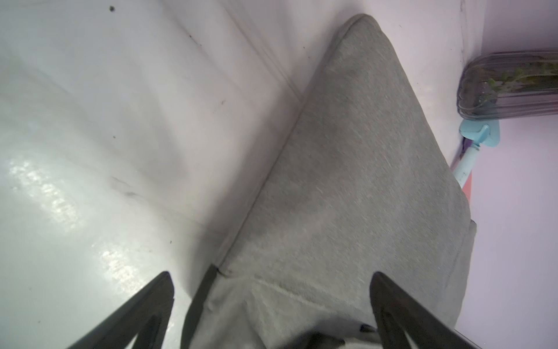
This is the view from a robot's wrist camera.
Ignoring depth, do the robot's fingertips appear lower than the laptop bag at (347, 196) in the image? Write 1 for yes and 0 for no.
1
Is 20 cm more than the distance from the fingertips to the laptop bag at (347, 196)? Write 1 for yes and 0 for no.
1
